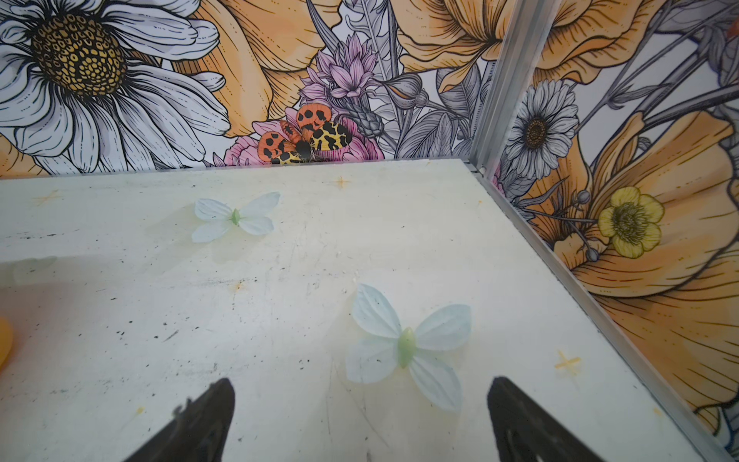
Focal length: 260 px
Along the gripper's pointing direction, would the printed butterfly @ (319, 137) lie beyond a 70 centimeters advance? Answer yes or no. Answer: no
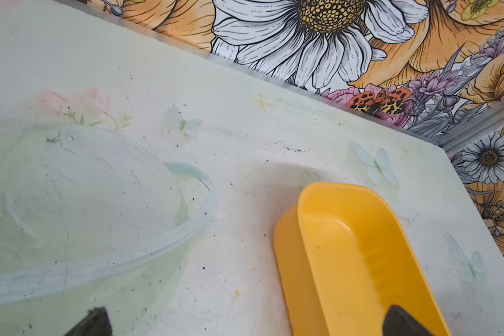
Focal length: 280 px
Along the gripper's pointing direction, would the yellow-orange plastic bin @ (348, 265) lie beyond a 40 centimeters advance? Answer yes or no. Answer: no
